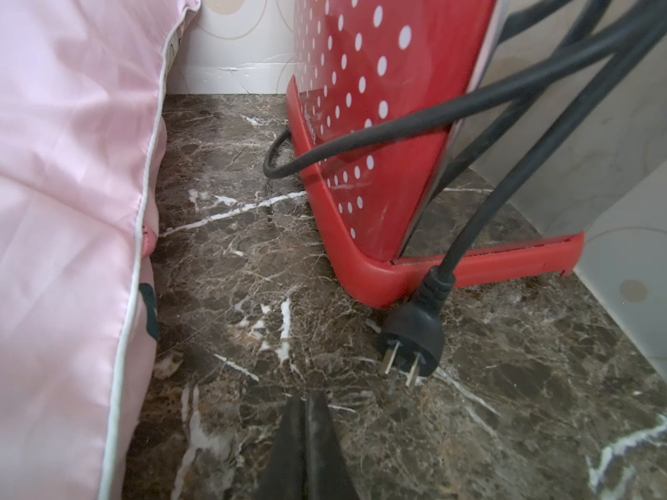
Behind pixel <521, 174>, at a greater camera distance, sits pixel <384, 309>, by 8 centimeters.
Pixel <26, 54> has a depth from the camera of 12 centimeters.
From where the picture was taken, pixel <118, 249> is about 12 centimeters away.
Looking at pixel <227, 341> and pixel <54, 301>, the one further back is pixel <227, 341>.
The z-distance from the camera to pixel <29, 16> is 13 centimeters.
Pixel <521, 174> and pixel <227, 341> are 16 centimeters apart.
